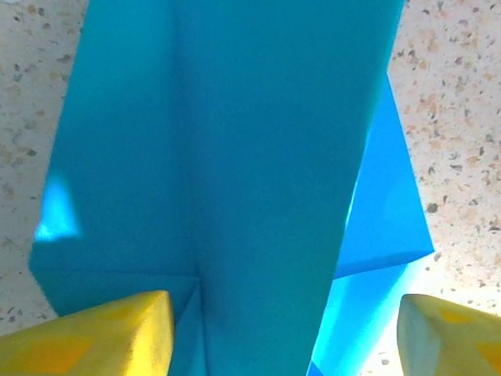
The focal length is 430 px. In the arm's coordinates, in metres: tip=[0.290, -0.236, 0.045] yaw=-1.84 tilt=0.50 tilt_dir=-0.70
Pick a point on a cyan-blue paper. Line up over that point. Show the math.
Cyan-blue paper: pixel (220, 129)
Spot straight below the gripper: (283, 314)
Gap right in the image: about -0.013 m
Gap up in the image: about 0.041 m
Image right, in the arm's axes = (cos(yaw), sin(yaw)) = (cos(-1.84), sin(-1.84)) = (-0.266, -0.964)
Image up, in the arm's axes = (-sin(yaw), cos(yaw)) = (0.964, -0.266)
Move = gap right * image right + gap up * image up = -0.013 * (-0.266, -0.964) + 0.041 * (0.964, -0.266) = (0.043, 0.002) m
Target = tip + move = (0.290, -0.236) + (0.043, 0.002) = (0.333, -0.234) m
Length of the move = sqrt(0.043^2 + 0.002^2) = 0.043 m
Lined up before the move (within 0.02 m)? 0.043 >= 0.02, so no
